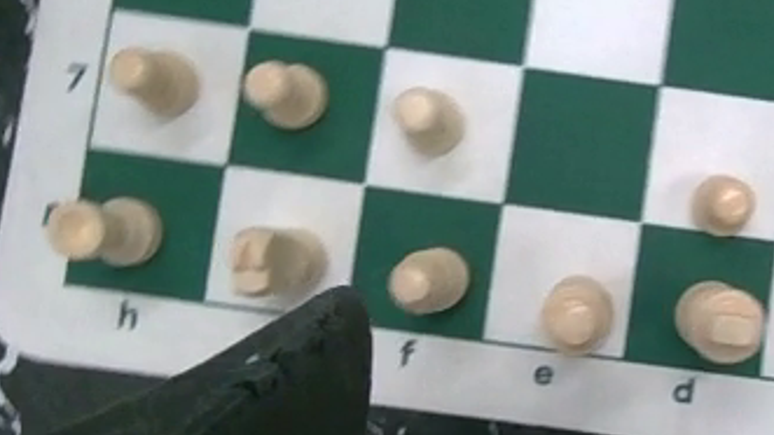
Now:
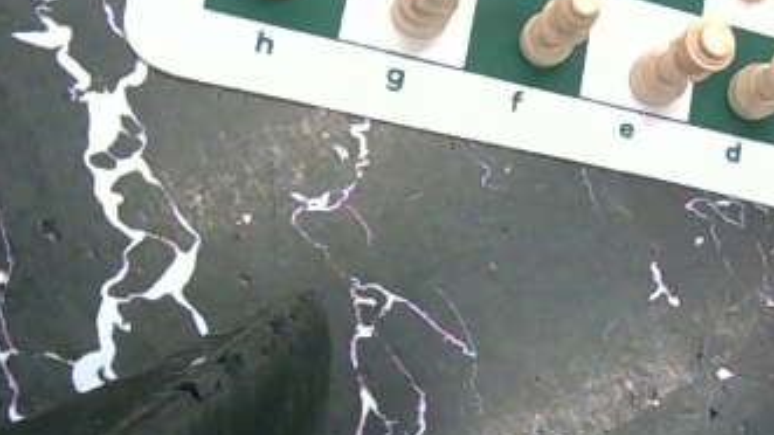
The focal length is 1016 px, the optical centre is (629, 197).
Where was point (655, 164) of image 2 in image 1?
[580, 414]
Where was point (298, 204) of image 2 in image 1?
out of view
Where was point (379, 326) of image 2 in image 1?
out of view
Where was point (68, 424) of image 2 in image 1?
on the gripper
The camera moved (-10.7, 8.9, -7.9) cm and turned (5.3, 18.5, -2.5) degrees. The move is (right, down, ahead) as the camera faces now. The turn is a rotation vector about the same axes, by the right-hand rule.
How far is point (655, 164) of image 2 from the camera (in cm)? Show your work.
Same point in image 1: (580, 414)
Lens distortion: small
Corrected for the turn = (580, 414) rotated by (-5.3, -18.5, 2.5) degrees = (215, 525)
Disparity in x = 215 - 655 = -440 px
Pixels from centre = 215 - 629 = -414 px
Depth = (focal length · move right - pixels from centre · move ahead) / disparity = (1016 · (-10.7) - (-414) · (-7.9)) / (-440) = (-10871.2 - 3270.6) / (-440) = -14141.8 / (-440) = 32.1 cm
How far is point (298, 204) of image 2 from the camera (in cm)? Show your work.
Same point in image 1: out of view, so can't triangulate
Estimated depth ≈ 28.4 cm
